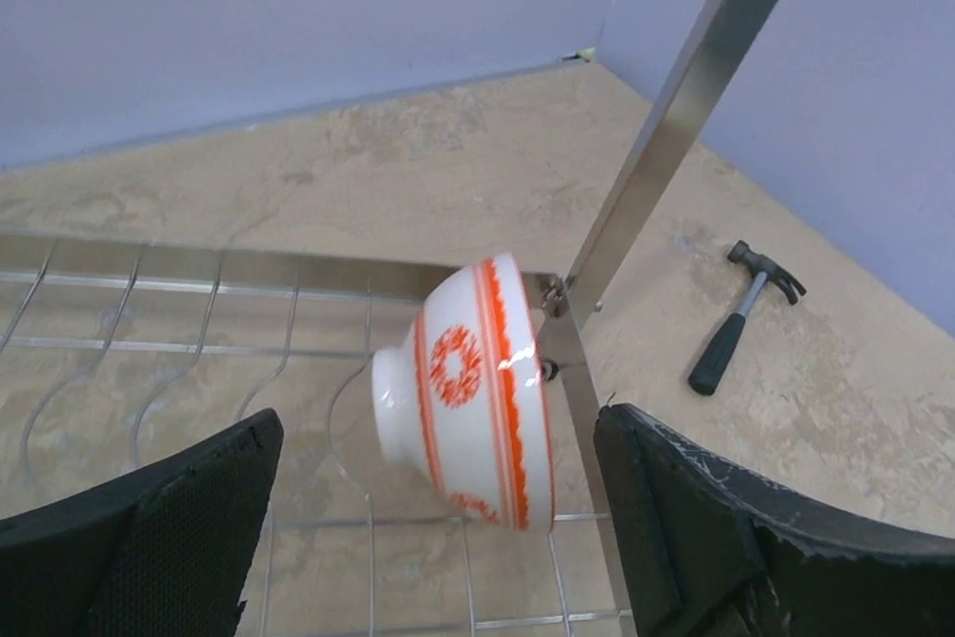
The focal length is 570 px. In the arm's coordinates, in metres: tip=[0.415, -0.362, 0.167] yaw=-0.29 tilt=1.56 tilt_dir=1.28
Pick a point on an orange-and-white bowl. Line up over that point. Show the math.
Orange-and-white bowl: at (459, 404)
Where the gripper would land: (393, 596)
Offset right in the picture ≈ 0.009 m
Offset up in the picture ≈ 0.027 m
Picture right, in the arm's axes = (cos(yaw), sin(yaw)) = (cos(-0.29), sin(-0.29)) = (0.958, -0.286)
Picture up, in the arm's axes = (-sin(yaw), cos(yaw)) = (0.286, 0.958)
Move = offset right × picture right + offset up × picture up = 0.009 × (0.958, -0.286) + 0.027 × (0.286, 0.958) = (0.016, 0.023) m
Goal = tip + move = (0.415, -0.362) + (0.016, 0.023) = (0.431, -0.339) m
Length of the move = √(0.016² + 0.023²) = 0.028 m
Already lined up (within 0.02 m)? 0.028 ≥ 0.02, so no
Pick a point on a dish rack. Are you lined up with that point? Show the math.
Dish rack: at (96, 348)
Where the gripper would land: (393, 596)
Offset right in the picture ≈ -0.169 m
Offset up in the picture ≈ 0.110 m
Picture right, in the arm's axes = (cos(yaw), sin(yaw)) = (cos(-0.29), sin(-0.29)) = (0.958, -0.286)
Picture up, in the arm's axes = (-sin(yaw), cos(yaw)) = (0.286, 0.958)
Move = offset right × picture right + offset up × picture up = -0.169 × (0.958, -0.286) + 0.110 × (0.286, 0.958) = (-0.130, 0.154) m
Goal = tip + move = (0.415, -0.362) + (-0.130, 0.154) = (0.285, -0.208) m
Length of the move = √((-0.130)² + 0.154²) = 0.202 m
Lined up (within 0.02 m)? 0.202 ≥ 0.02, so no
